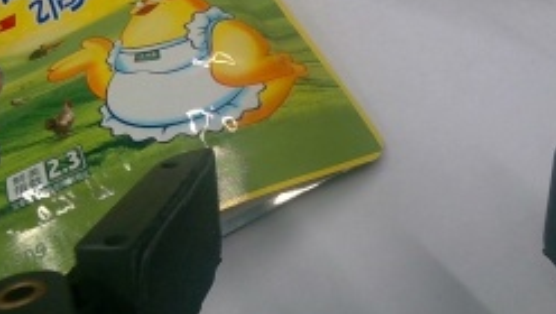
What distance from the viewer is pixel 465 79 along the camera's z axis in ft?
0.514

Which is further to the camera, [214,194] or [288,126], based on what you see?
[288,126]

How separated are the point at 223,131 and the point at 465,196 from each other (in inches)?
2.75

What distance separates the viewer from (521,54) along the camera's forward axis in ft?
0.524

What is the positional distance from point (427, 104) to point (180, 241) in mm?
103

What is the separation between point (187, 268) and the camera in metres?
0.079

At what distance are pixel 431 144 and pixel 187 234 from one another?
90 mm

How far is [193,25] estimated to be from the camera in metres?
0.156

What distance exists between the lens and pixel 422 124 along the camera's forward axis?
0.489ft

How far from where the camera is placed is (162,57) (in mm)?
148

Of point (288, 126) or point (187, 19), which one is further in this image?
point (187, 19)

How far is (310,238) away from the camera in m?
0.134

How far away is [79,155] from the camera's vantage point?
129 mm

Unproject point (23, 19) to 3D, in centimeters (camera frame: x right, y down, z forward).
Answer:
(-8.8, -4.8, 18.0)

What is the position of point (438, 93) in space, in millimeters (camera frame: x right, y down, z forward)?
(53, -21, 155)

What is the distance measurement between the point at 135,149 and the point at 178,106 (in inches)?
0.65

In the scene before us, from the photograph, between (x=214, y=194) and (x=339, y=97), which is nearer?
(x=214, y=194)
